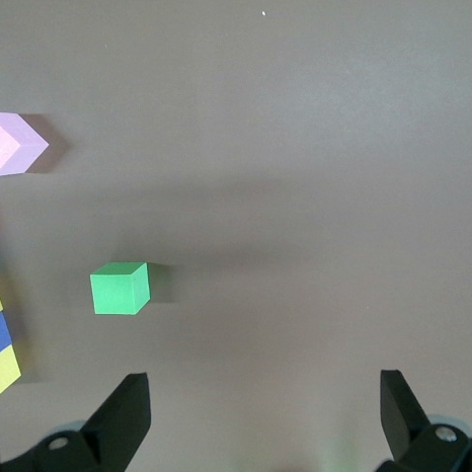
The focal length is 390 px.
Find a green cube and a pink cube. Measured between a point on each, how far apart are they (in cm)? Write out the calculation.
Green cube: pixel (121, 284), depth ≈ 55.4 cm
Pink cube: pixel (1, 142), depth ≈ 50.6 cm
Offset across the image ≈ 23.4 cm
Depth offset = 55.4 - 50.6 = 4.8 cm
Distance = sqrt(offset across the image^2 + depth offset^2) = sqrt(23.4^2 + 4.8^2) = 23.9 cm
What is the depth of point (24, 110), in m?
0.555
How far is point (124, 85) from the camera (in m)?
0.546
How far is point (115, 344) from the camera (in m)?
0.644
